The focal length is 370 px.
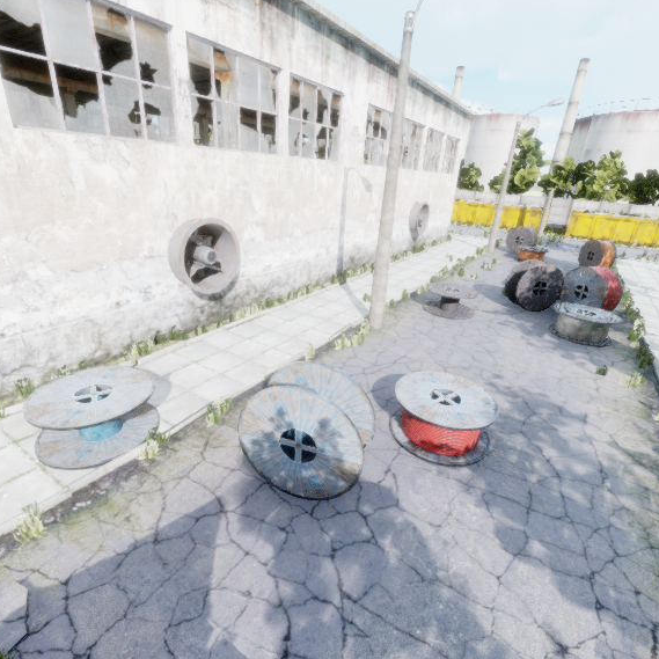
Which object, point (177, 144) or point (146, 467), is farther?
point (177, 144)

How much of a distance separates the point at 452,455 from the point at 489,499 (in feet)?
3.45

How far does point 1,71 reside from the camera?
17782 millimetres

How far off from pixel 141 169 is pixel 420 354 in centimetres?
910

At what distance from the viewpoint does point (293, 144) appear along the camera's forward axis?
38782mm

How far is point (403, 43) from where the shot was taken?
32.4 ft

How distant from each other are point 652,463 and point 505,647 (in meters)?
5.48

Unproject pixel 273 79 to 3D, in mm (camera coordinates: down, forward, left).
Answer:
(-10619, 15706, 2350)

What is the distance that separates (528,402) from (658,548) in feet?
12.8

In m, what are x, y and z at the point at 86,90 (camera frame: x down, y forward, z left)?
(-13.24, 20.75, 13.48)

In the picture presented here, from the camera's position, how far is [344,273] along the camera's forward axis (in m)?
18.9

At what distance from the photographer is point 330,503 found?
6105 millimetres

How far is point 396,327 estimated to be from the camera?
43.6 ft

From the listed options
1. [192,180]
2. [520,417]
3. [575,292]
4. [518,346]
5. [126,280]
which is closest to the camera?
[520,417]

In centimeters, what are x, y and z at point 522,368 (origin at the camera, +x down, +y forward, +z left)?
(117, 1085, -573)

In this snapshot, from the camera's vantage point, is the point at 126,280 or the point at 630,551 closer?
the point at 630,551

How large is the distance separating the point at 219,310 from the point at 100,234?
4.46 meters

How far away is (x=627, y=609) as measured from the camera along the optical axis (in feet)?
15.7

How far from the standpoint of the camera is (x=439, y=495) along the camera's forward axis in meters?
6.37

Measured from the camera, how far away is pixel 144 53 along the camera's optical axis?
19566 mm

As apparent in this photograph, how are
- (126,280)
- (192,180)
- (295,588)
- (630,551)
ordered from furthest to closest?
(192,180) → (126,280) → (630,551) → (295,588)

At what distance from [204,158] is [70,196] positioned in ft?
12.5
